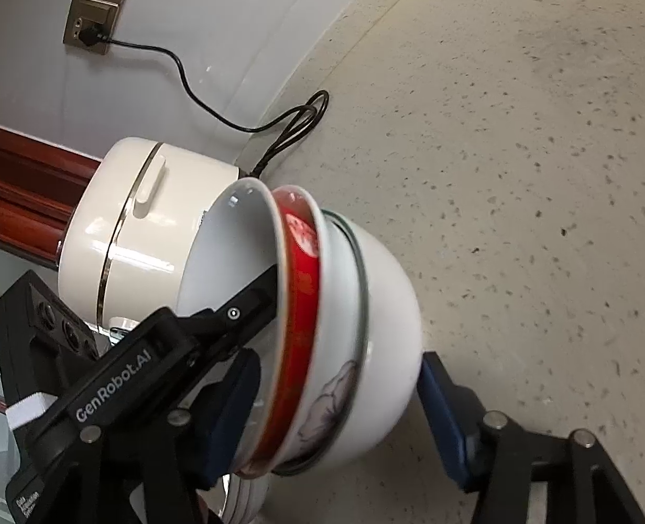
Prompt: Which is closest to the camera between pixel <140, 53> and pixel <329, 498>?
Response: Pixel <329, 498>

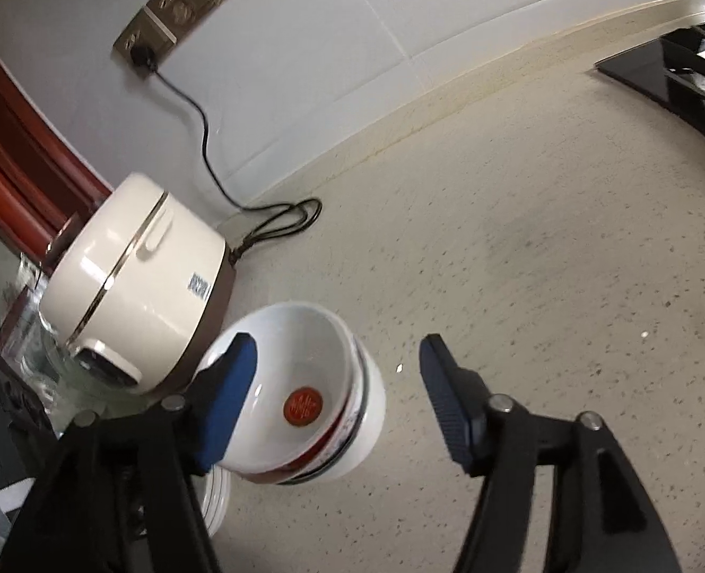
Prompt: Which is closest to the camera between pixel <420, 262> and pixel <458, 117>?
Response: Pixel <420, 262>

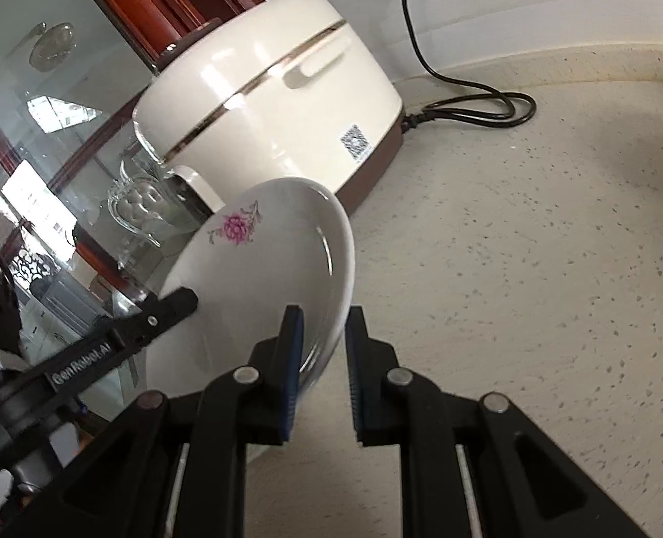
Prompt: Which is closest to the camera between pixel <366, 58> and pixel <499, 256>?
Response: Pixel <499, 256>

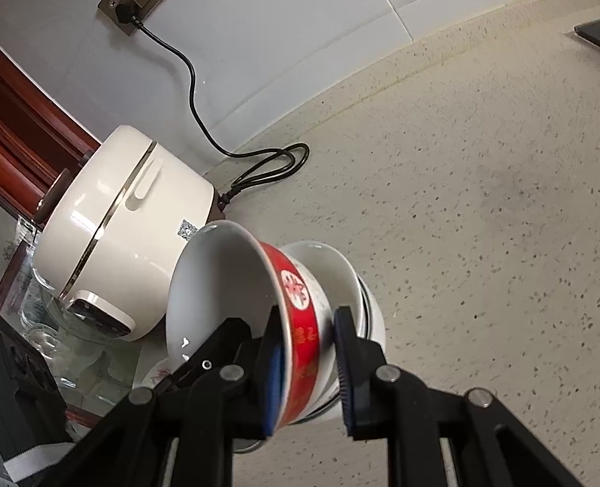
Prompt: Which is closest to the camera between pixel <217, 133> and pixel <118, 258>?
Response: Pixel <118, 258>

